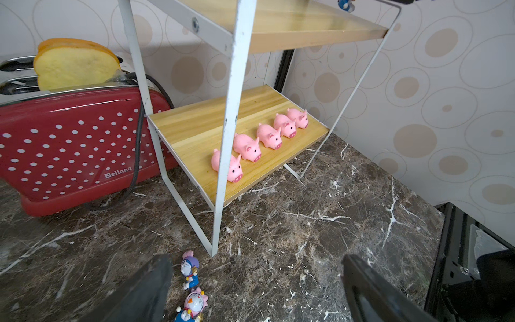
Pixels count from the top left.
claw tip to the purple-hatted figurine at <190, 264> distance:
248 mm.
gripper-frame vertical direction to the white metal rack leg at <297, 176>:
Down.
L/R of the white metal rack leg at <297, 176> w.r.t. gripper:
Right.
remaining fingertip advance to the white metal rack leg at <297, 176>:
370 mm.
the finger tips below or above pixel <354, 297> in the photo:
Above.
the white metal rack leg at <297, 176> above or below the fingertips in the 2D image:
Above.
